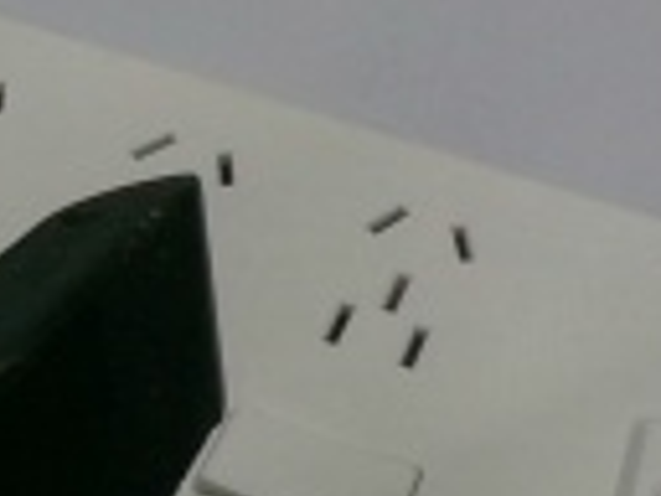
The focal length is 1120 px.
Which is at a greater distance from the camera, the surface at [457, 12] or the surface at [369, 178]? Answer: My answer is the surface at [457, 12].
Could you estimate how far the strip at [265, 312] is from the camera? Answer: Estimated at 18.6 centimeters.
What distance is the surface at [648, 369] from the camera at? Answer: About 17.9 centimeters from the camera.
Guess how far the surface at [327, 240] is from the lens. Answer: The surface at [327, 240] sits about 19.5 centimeters away.
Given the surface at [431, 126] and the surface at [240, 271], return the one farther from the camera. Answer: The surface at [431, 126] lies farther out.
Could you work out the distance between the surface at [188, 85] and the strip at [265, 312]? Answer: It comes to 5.4 centimeters.
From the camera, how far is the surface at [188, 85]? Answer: The surface at [188, 85] sits about 21.8 centimeters away.
